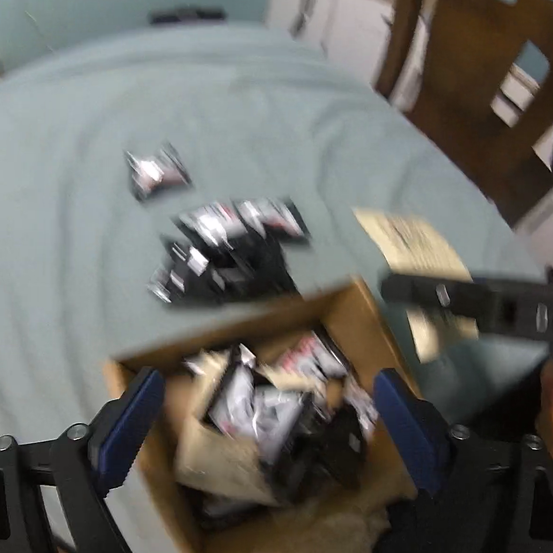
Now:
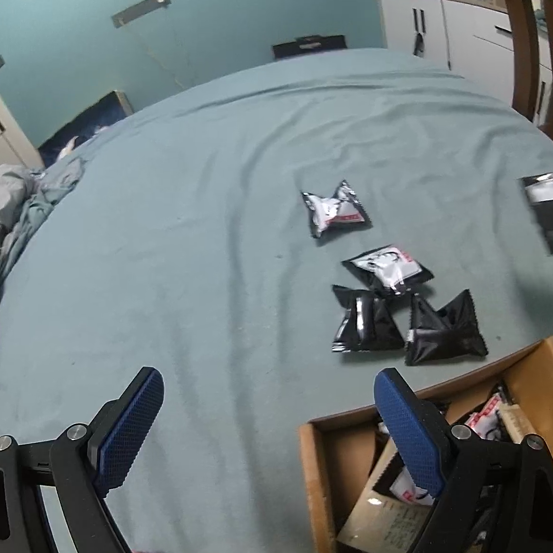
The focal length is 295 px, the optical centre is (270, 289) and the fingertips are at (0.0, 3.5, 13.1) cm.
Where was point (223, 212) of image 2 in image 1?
[57, 179]
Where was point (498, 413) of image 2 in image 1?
[311, 347]
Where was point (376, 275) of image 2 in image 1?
[199, 232]
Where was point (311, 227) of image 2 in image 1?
[135, 190]
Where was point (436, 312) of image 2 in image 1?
[246, 260]
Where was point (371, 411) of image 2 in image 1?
[175, 348]
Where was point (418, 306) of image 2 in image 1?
[227, 255]
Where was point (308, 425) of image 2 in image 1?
[111, 362]
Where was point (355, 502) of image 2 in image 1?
[179, 439]
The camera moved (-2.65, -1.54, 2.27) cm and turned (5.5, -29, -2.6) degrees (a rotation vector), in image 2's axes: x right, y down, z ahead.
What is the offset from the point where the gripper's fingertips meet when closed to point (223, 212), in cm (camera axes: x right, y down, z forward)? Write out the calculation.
In image 1: (57, 179)
Lens distortion: too large to triangulate
Estimated depth ≈ 34.6 cm
Right of the camera ≈ -5.7 cm
Down from the camera ≈ -9.3 cm
Offset = (right, down, depth) - fingertips = (-5.7, -9.3, 34.6) - (0.0, 3.5, 13.1) = (-5.7, -12.8, 21.5) cm
Between the fingers? no
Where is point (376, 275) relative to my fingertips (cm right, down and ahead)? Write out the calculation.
In image 1: (199, 232)
Lens distortion: too large to triangulate
Estimated depth ≈ 23.5 cm
Right of the camera ≈ 8.9 cm
Down from the camera ≈ -1.1 cm
Offset = (right, down, depth) - fingertips = (8.9, -1.1, 23.5) - (0.0, 3.5, 13.1) = (8.9, -4.6, 10.4) cm
Between the fingers? no
